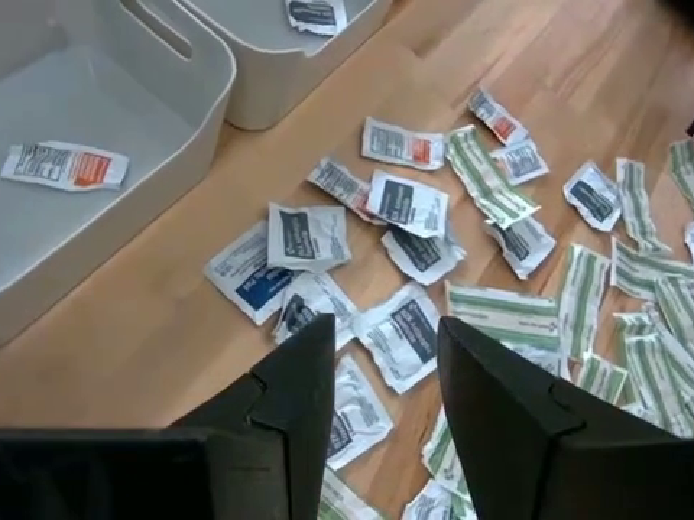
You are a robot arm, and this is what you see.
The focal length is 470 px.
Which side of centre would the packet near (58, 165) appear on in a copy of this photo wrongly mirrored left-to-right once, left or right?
right
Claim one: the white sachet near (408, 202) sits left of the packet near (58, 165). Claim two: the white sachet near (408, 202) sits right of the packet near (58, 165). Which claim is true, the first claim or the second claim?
the second claim
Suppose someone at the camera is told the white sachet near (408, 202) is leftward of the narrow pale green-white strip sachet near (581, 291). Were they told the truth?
yes
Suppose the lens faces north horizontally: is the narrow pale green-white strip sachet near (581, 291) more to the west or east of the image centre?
east
